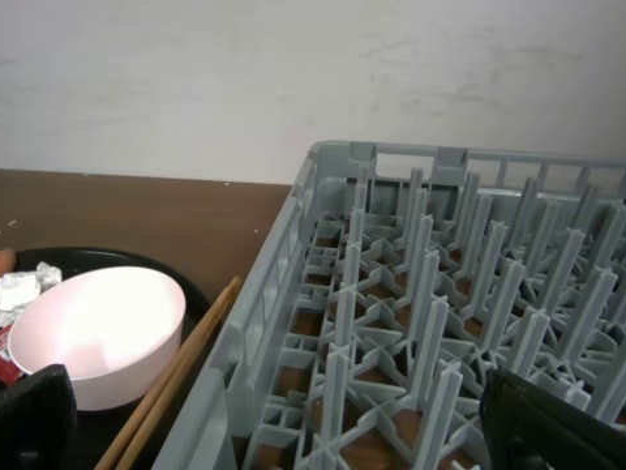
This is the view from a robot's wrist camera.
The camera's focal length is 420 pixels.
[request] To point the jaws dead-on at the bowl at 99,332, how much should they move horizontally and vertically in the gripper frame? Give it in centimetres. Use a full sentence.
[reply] To line the gripper up with the bowl at 99,332 in its own frame, it should move 14.2 cm to the left and 14.6 cm down.
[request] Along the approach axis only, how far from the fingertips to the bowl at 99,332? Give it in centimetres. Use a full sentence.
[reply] For the fingertips to be even with the bowl at 99,332, the arm must advance 20.8 cm.
